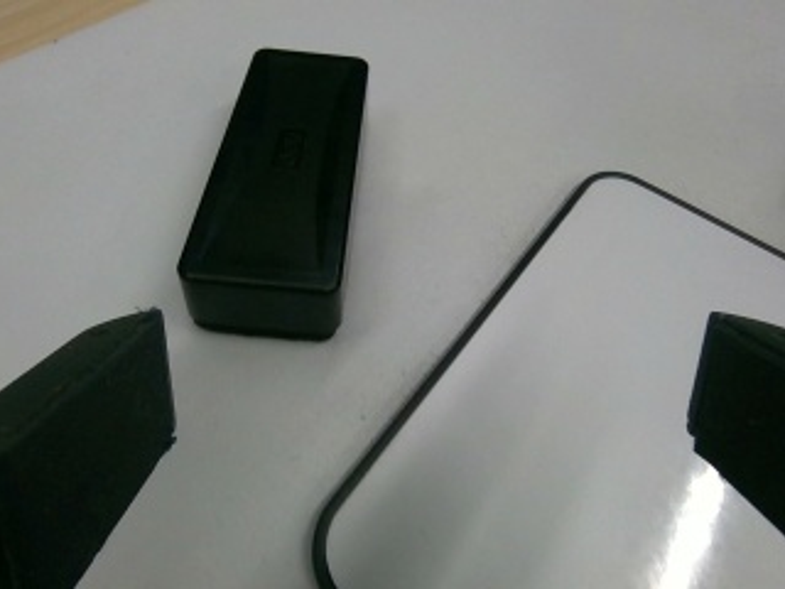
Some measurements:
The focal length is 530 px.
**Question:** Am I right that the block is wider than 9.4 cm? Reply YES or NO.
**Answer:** NO.

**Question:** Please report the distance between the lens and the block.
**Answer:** I'd say 17.8 cm.

